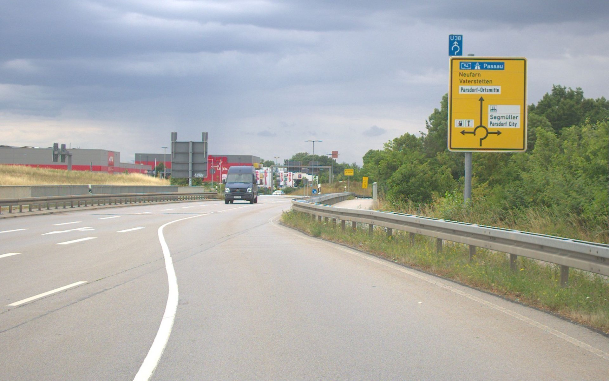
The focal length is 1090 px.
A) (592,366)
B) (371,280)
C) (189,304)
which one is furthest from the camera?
(371,280)

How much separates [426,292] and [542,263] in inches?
113

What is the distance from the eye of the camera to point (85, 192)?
59.4 m

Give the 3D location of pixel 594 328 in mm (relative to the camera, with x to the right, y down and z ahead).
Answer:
(2950, 1423, 10986)

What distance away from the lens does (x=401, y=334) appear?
1067 centimetres

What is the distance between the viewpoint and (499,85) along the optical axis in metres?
32.1

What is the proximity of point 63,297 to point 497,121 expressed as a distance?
2052 cm

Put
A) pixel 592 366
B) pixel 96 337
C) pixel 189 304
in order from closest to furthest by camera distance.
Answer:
pixel 592 366 < pixel 96 337 < pixel 189 304

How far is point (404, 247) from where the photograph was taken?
836 inches

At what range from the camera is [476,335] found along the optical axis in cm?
1053

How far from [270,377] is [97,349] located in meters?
2.03

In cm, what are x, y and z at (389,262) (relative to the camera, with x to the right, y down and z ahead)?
(155, 133, 1925)

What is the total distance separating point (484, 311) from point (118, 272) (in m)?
7.30

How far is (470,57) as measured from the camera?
32.2 m

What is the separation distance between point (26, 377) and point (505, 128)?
2531 cm

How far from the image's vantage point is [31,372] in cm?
856

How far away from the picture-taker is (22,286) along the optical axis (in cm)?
1533

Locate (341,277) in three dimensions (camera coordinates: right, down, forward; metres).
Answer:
(0.60, 1.37, 16.61)

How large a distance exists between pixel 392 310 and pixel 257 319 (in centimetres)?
174

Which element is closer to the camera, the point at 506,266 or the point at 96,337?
the point at 96,337

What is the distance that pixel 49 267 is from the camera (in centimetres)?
1843

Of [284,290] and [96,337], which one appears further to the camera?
[284,290]

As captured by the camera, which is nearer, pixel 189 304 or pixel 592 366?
pixel 592 366
